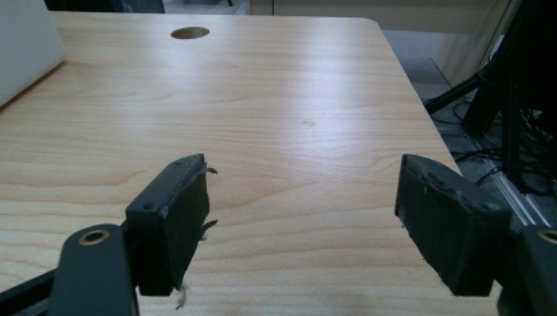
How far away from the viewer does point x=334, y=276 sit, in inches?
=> The estimated depth of point x=334, y=276 from the camera is 5 in.
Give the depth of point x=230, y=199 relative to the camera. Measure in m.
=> Along the camera's viewing axis, point x=230, y=199 is 0.16 m out.
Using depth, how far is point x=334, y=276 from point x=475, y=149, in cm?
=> Taking depth into account, point x=334, y=276 and point x=475, y=149 are 127 cm apart.
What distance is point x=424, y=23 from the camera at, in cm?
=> Measured from the camera, point x=424, y=23 is 136 cm away.
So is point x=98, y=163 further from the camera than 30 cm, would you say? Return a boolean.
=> False
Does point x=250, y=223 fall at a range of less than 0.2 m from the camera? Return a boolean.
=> True
